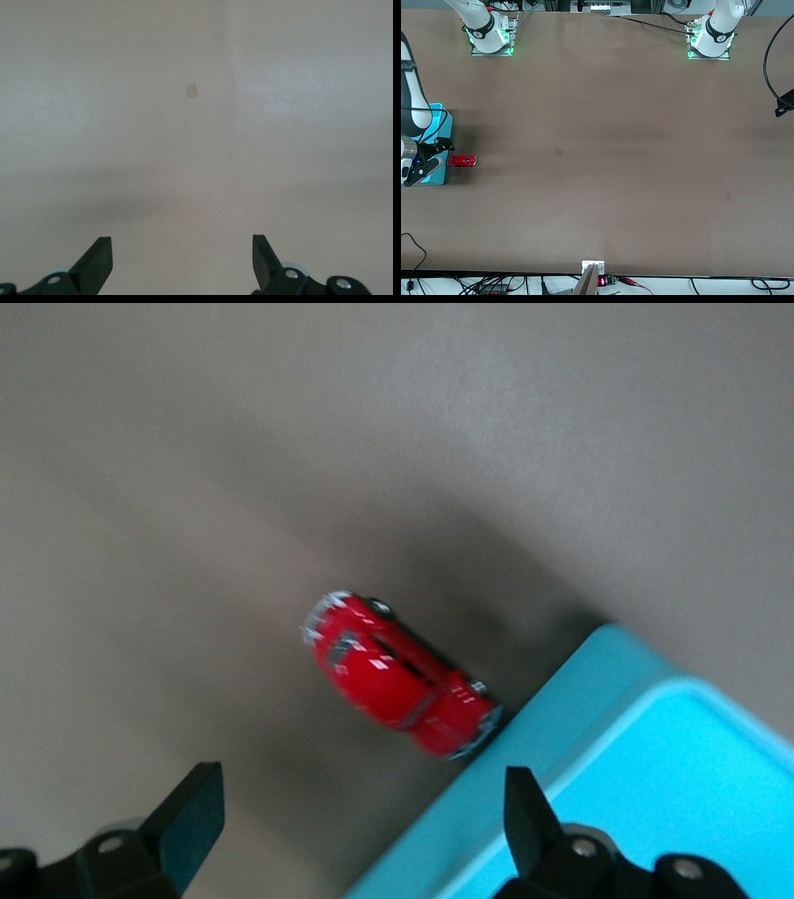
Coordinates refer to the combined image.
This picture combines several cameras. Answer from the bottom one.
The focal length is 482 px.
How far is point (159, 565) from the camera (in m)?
0.288
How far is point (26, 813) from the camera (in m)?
0.359
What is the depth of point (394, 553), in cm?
26.4
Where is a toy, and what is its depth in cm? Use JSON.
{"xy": [399, 672], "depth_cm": 24.1}
